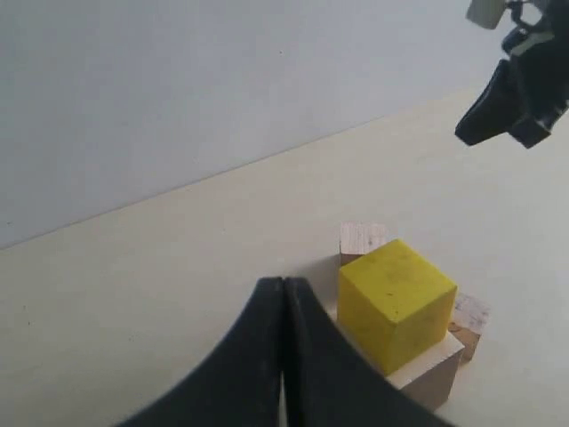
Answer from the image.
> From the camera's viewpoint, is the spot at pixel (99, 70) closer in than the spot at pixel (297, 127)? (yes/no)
Yes
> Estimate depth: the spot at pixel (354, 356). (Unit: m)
Approx. 0.079 m
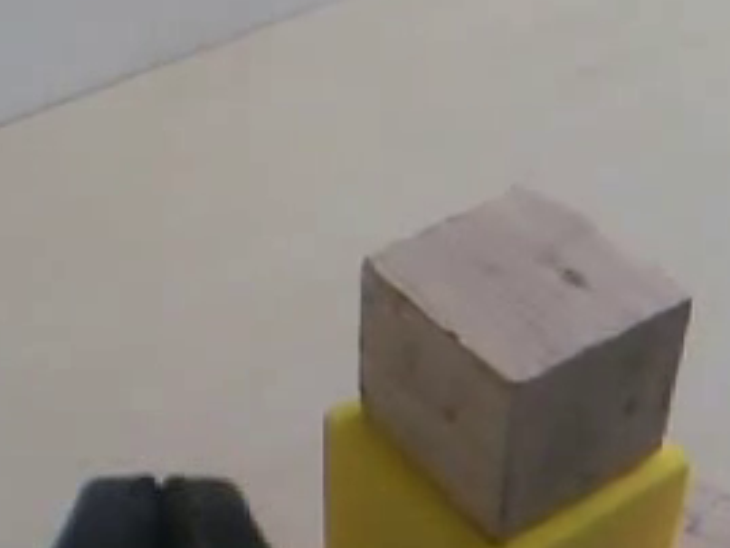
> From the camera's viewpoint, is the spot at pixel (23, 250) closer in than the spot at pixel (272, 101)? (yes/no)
Yes
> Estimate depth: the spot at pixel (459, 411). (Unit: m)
Approx. 0.297 m
